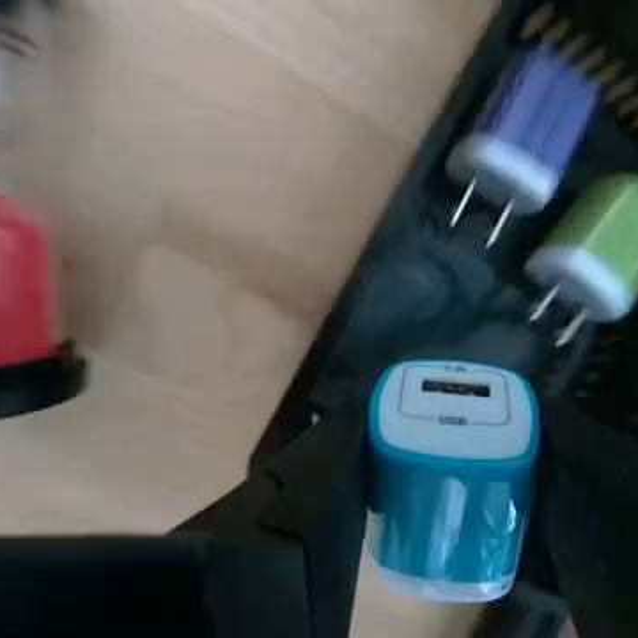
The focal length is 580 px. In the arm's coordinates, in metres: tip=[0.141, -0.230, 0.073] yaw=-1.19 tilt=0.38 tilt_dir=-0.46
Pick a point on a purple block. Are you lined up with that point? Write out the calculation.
Purple block: pixel (525, 123)
Spot straight below the gripper: (448, 418)
Error right in the picture ≈ 0.041 m
Error up in the picture ≈ 0.068 m
Picture right, in the arm's axes = (cos(yaw), sin(yaw)) = (cos(-1.19), sin(-1.19)) = (0.372, -0.928)
Picture up, in the arm's axes = (-sin(yaw), cos(yaw)) = (0.928, 0.372)
Move = error right · picture right + error up · picture up = 0.041 · (0.372, -0.928) + 0.068 · (0.928, 0.372) = (0.078, -0.013) m
New position = tip + move = (0.141, -0.230) + (0.078, -0.013) = (0.219, -0.243) m
Distance to move = √(0.078² + (-0.013)²) = 0.079 m
Lined up (within 0.02 m)? 0.079 ≥ 0.02, so no
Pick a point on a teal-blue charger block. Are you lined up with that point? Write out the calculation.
Teal-blue charger block: pixel (452, 465)
Spot straight below the gripper: (448, 418)
Error right in the picture ≈ -0.009 m
Error up in the picture ≈ 0.000 m
Picture right, in the arm's axes = (cos(yaw), sin(yaw)) = (cos(-1.19), sin(-1.19)) = (0.372, -0.928)
Picture up, in the arm's axes = (-sin(yaw), cos(yaw)) = (0.928, 0.372)
Move = error right · picture right + error up · picture up = -0.009 · (0.372, -0.928) + 0.000 · (0.928, 0.372) = (-0.003, 0.008) m
New position = tip + move = (0.141, -0.230) + (-0.003, 0.008) = (0.138, -0.222) m
Distance to move = √((-0.003)² + 0.008²) = 0.009 m
Lined up (within 0.02 m)? 0.009 < 0.02, so yes
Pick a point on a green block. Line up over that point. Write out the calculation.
Green block: pixel (612, 240)
Spot straight below the gripper: (448, 418)
Error right in the picture ≈ 0.075 m
Error up in the picture ≈ 0.036 m
Picture right, in the arm's axes = (cos(yaw), sin(yaw)) = (cos(-1.19), sin(-1.19)) = (0.372, -0.928)
Picture up, in the arm's axes = (-sin(yaw), cos(yaw)) = (0.928, 0.372)
Move = error right · picture right + error up · picture up = 0.075 · (0.372, -0.928) + 0.036 · (0.928, 0.372) = (0.061, -0.056) m
New position = tip + move = (0.141, -0.230) + (0.061, -0.056) = (0.202, -0.286) m
Distance to move = √(0.061² + (-0.056)²) = 0.083 m
Lined up before moving (within 0.02 m)? 0.083 ≥ 0.02, so no
